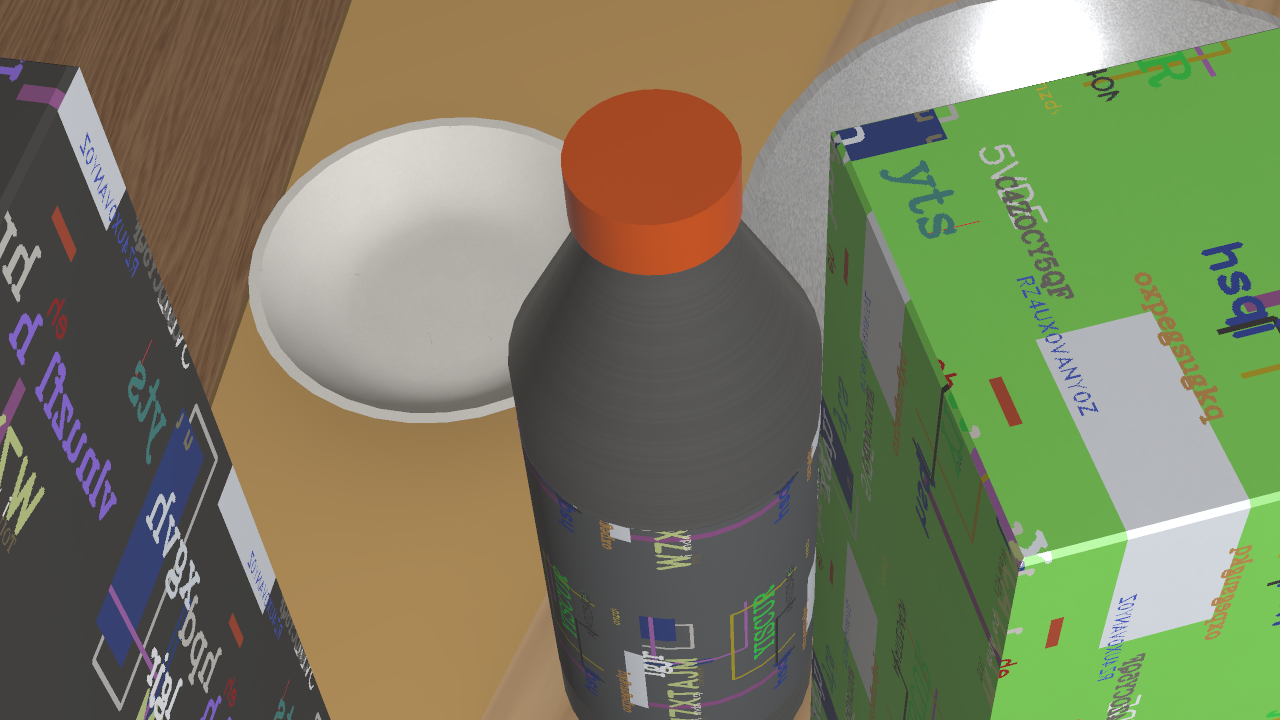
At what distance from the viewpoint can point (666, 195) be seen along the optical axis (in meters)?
0.34

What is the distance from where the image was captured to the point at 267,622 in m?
0.30

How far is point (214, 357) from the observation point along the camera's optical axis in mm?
1359

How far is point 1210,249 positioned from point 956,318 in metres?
0.04

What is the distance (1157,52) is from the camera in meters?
0.55

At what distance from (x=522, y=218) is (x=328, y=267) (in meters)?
0.05

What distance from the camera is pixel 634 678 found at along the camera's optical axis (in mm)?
433

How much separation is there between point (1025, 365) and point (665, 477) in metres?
0.11

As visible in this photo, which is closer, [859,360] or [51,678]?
[51,678]

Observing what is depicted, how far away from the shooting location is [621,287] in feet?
1.15

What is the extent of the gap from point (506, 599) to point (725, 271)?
0.17 meters

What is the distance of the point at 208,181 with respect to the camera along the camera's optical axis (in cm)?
145.0

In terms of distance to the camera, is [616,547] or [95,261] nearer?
[95,261]

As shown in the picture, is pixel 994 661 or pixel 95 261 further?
pixel 994 661

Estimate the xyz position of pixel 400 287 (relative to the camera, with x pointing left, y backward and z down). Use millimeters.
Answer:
(64, -552, -19)

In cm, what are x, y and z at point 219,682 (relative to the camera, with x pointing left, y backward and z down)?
(5.8, -28.4, 4.4)

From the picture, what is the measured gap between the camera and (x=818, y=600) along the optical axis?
1.305ft
